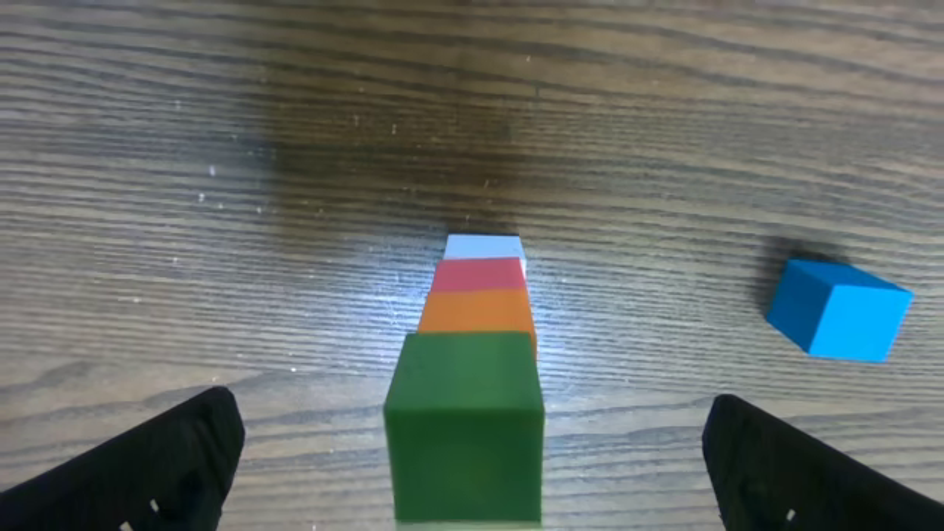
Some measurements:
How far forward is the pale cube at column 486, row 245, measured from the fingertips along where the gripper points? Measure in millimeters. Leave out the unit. 73
